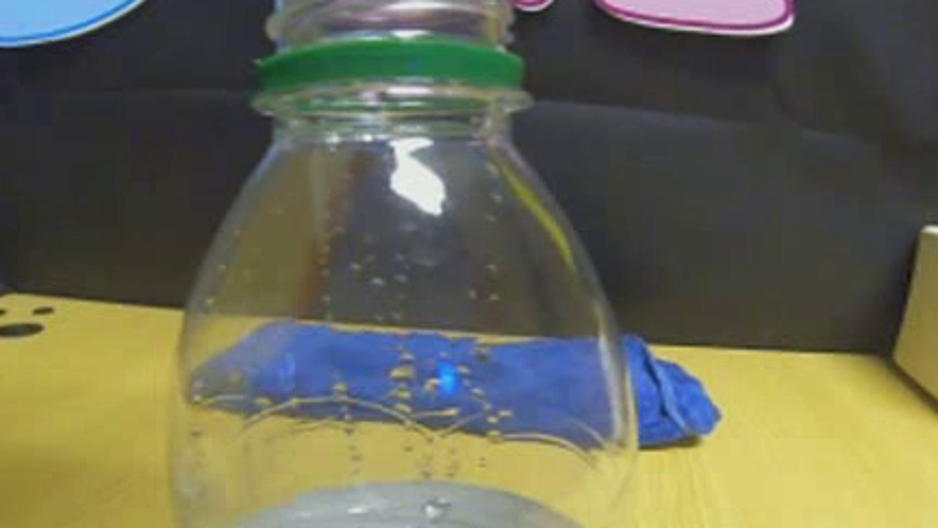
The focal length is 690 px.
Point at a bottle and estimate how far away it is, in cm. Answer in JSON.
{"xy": [404, 442], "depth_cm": 7.8}
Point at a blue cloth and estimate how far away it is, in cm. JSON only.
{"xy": [530, 383], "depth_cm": 8.0}
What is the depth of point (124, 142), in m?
0.568
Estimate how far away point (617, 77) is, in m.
0.486
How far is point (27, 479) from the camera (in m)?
0.320
